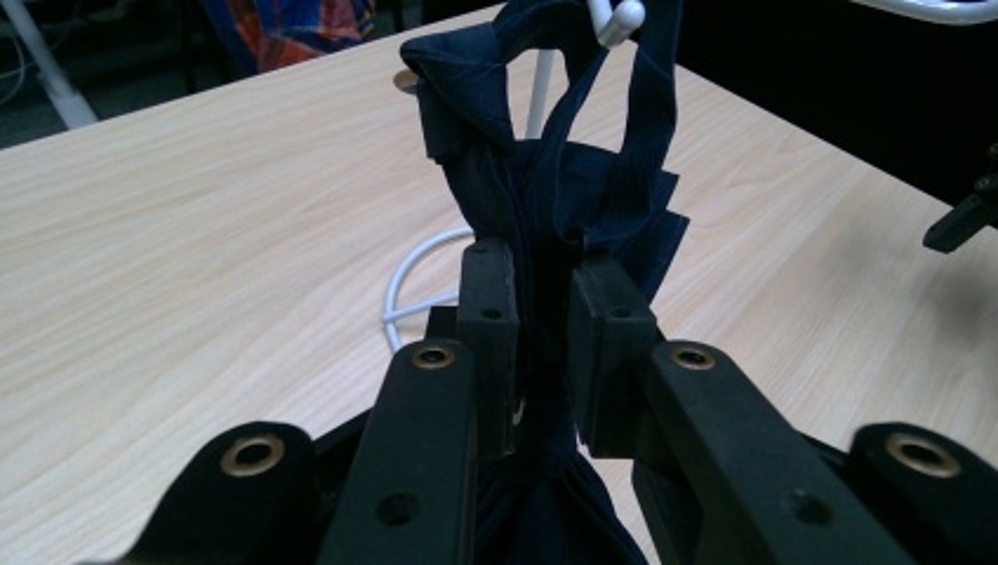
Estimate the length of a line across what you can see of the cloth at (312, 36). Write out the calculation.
Actual size ≈ 25.9 cm
Endpoints: (220, 36), (363, 36)
Size in the image = 363 − 220 = 143 px
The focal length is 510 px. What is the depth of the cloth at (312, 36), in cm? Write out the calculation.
Depth = focal length × actual size ÷ size in the image = 510 × 25.9 ÷ 143 = 92.4 cm
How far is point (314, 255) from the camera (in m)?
0.316
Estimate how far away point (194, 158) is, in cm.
36.0
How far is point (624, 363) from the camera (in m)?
0.084
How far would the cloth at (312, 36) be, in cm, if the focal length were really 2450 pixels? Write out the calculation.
Depth = focal length × actual size ÷ size in the image = 2450 × 25.9 ÷ 143 = 443.7 cm
